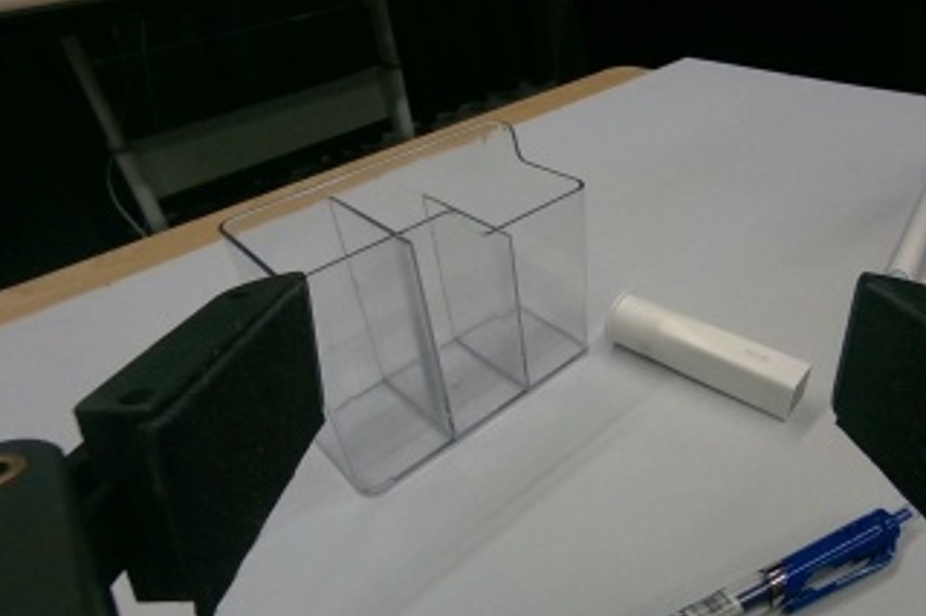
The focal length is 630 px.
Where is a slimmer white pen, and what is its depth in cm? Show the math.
Location: (745, 368)
Edges: (608, 316), (798, 392)
Size in the image = sqrt((798 - 608)**2 + (392 - 316)**2) = 205 px
True size ~ 9.0 cm
Distance = focal length * true size / size in the image = 630 * 9.0 / 205 = 27.7 cm
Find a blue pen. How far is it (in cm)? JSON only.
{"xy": [852, 553], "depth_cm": 20.1}
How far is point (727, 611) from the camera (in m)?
0.19
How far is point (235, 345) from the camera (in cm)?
7.9
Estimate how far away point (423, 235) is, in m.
0.21
